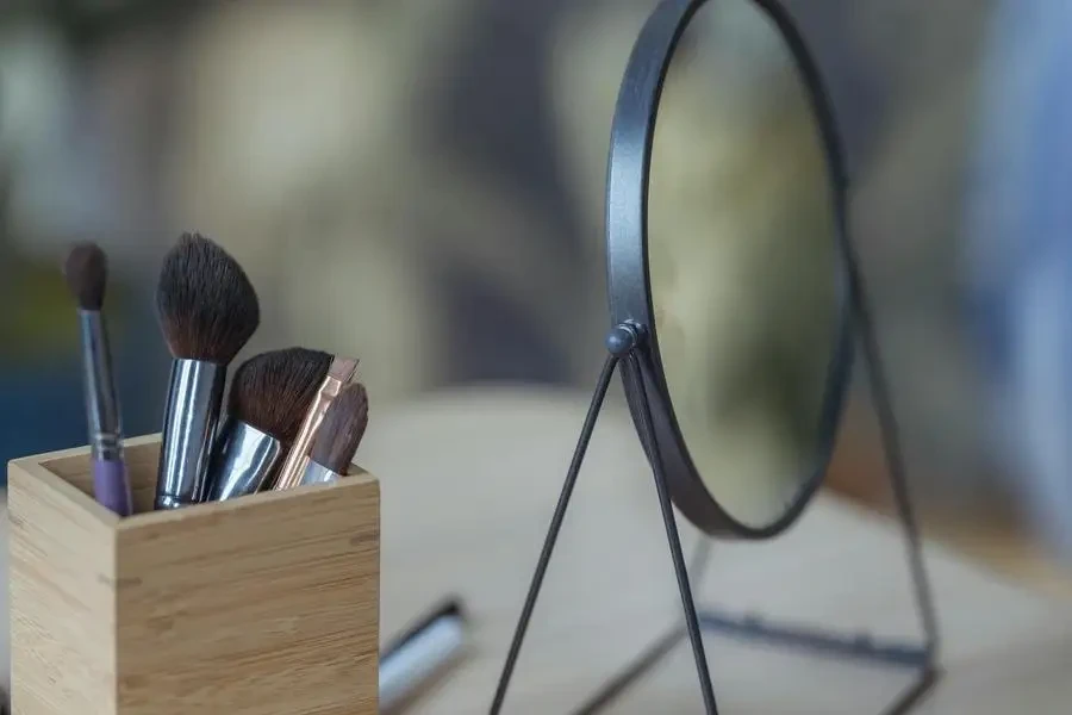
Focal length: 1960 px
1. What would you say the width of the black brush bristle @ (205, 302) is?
0.029m
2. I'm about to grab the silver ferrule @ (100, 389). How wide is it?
0.008m
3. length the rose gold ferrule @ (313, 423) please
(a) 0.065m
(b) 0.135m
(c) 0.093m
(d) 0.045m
d
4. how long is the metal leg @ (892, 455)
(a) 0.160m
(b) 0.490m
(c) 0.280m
a
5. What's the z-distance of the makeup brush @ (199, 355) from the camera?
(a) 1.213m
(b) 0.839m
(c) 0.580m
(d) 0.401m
c
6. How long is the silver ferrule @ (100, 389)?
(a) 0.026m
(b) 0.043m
b
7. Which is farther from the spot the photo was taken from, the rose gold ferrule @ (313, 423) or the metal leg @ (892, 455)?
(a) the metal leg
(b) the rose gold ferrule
a
